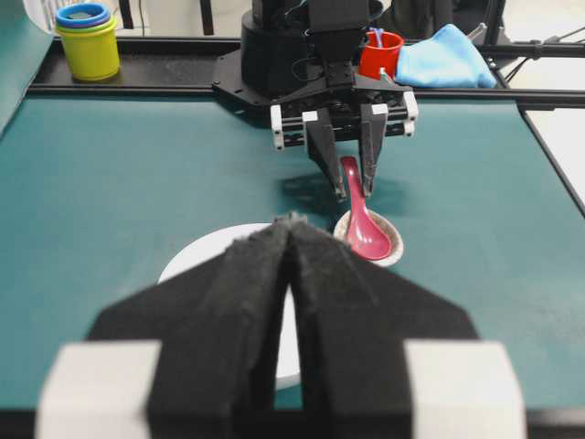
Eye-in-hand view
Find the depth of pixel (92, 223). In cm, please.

~53.9 centimeters

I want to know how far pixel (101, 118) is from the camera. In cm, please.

~68.9 centimeters

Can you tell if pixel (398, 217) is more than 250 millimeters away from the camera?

Yes

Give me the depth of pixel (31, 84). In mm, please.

~731 millimeters

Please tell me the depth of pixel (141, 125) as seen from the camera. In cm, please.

~67.9 centimeters

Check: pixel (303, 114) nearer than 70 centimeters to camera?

Yes

